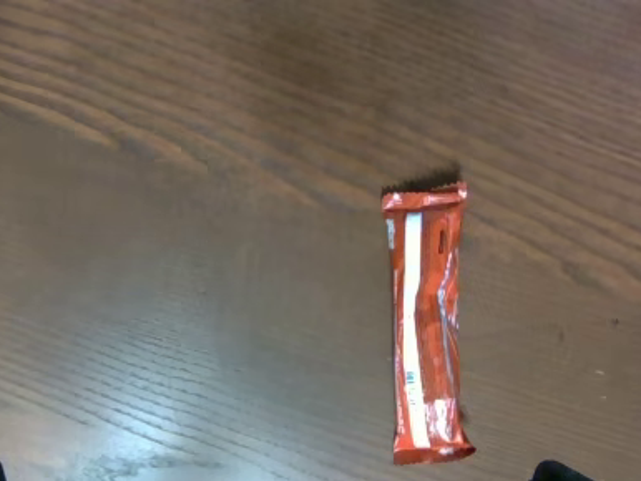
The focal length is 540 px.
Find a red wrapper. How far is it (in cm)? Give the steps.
Pixel: (424, 214)
Edges: (424, 192), (432, 461)
Apparent span = sqrt((432 - 424)**2 + (461 - 192)**2) = 269 px
True span ~ 17.8 cm
Depth = focal length * true span / apparent span = 540 * 17.8 / 269 = 35.7 cm
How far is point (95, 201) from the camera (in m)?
0.348
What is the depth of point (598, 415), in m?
0.368
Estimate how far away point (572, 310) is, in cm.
36.2
